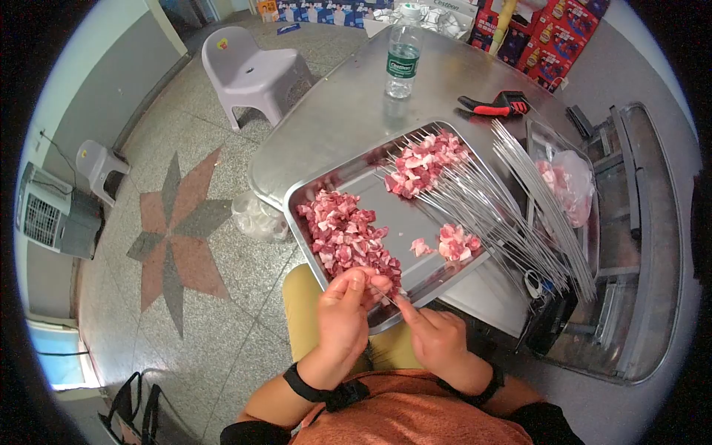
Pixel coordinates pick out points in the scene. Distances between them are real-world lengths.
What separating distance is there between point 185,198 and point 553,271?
57.96 inches

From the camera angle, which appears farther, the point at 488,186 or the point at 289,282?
the point at 289,282

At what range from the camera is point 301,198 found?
15.43 inches

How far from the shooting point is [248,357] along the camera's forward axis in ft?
2.645

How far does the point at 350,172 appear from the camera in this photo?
1.365 ft

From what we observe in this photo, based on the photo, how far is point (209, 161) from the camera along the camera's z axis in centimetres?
103.5

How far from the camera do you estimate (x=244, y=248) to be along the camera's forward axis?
2.970 ft

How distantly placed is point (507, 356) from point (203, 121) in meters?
1.821

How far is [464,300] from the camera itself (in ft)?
1.175

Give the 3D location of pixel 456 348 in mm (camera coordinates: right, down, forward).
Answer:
(113, 144, 226)

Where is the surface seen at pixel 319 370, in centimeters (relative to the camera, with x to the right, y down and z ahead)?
(-4.9, 16.6, 22.3)

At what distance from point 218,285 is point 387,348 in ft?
2.748

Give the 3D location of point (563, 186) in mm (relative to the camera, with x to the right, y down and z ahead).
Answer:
(400, -82, 312)

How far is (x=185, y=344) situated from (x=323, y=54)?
79.23 inches

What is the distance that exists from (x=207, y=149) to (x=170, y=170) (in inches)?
13.33

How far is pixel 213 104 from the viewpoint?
1148mm

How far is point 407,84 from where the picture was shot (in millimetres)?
452

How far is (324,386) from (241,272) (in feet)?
2.685

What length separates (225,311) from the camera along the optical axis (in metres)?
0.846
